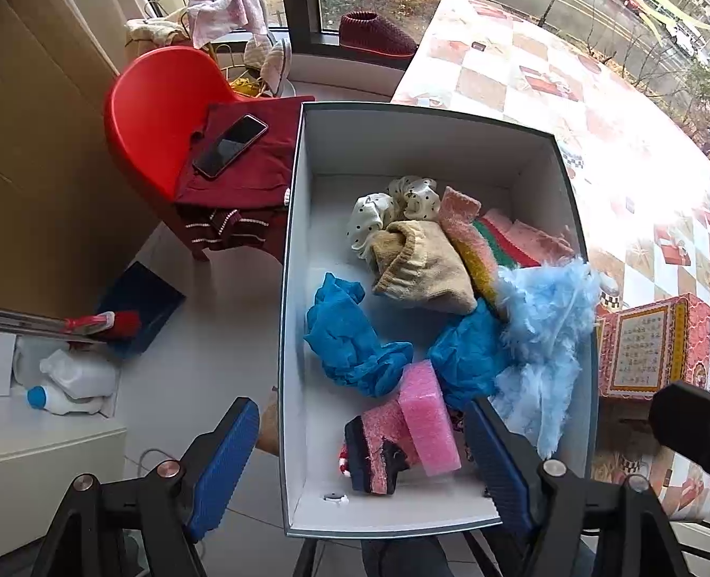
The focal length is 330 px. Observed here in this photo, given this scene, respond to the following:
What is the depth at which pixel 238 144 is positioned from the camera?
586 millimetres

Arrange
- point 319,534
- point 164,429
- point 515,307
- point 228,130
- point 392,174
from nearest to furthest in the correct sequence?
point 319,534 → point 515,307 → point 392,174 → point 228,130 → point 164,429

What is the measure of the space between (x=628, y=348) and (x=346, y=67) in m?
1.081

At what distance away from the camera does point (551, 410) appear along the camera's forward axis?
0.168 meters

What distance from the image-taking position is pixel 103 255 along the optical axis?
2.279ft

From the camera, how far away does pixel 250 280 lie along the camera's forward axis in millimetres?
853

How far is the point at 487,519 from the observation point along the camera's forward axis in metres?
0.149

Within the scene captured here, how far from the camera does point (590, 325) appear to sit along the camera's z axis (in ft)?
0.536

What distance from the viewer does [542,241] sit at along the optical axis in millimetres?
227

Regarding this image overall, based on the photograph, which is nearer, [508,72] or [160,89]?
[508,72]

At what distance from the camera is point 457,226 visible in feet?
0.795

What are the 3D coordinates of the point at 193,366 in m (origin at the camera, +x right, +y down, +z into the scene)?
(-0.445, 0.205, 0.795)

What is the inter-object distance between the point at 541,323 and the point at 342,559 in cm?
89.5

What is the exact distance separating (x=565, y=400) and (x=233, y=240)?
0.566 m

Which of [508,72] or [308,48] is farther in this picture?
[308,48]

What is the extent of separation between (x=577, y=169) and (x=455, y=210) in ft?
0.755

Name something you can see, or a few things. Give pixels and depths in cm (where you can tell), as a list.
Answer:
- pink sponge [430,417]: 18.0 cm
- white box [294,295]

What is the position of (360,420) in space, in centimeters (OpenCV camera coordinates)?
(0.3, 9.5, 22.0)
